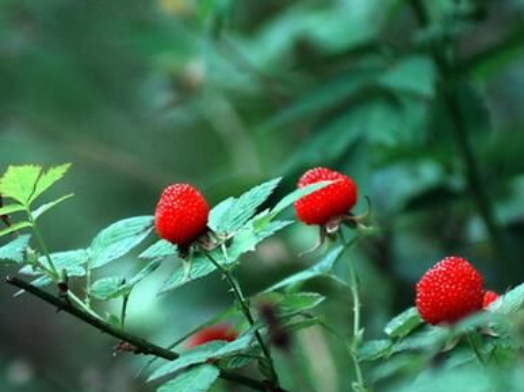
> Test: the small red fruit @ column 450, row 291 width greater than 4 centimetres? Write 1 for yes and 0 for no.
0
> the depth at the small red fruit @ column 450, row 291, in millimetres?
440 millimetres.
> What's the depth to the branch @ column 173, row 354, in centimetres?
46.5 centimetres.
